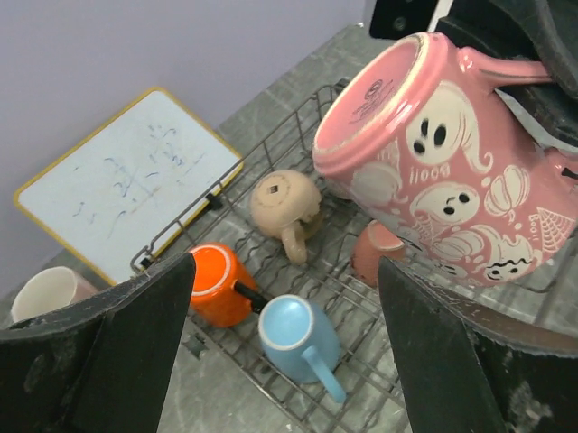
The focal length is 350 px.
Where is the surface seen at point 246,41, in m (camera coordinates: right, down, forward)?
(-0.086, -0.363, 0.716)

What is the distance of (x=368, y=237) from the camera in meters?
0.417

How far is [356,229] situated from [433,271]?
0.410 ft

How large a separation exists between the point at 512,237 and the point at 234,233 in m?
0.449

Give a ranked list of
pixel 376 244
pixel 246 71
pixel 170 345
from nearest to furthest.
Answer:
1. pixel 170 345
2. pixel 376 244
3. pixel 246 71

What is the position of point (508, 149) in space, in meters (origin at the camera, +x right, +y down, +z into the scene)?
(0.098, -0.031, 0.156)

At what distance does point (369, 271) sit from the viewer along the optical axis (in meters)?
0.442

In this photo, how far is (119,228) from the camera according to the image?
541 millimetres

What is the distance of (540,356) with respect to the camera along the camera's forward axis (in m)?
0.059

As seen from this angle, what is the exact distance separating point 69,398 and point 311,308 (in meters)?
0.296

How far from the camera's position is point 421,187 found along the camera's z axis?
0.160m

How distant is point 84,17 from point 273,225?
1.324 ft

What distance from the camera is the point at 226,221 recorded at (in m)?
0.594

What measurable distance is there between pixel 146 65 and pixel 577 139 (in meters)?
0.627

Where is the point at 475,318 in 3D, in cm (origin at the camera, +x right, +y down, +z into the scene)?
(4.6, 2.5, 8.6)

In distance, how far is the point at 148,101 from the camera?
2.003 ft

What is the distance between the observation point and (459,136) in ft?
0.481

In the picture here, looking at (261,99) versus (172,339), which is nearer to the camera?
(172,339)

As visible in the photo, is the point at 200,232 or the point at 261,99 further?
the point at 261,99

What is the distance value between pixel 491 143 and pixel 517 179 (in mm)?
25

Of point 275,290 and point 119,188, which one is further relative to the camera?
point 119,188

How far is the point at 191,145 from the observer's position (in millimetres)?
614

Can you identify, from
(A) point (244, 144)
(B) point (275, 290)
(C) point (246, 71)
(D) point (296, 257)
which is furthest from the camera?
(C) point (246, 71)
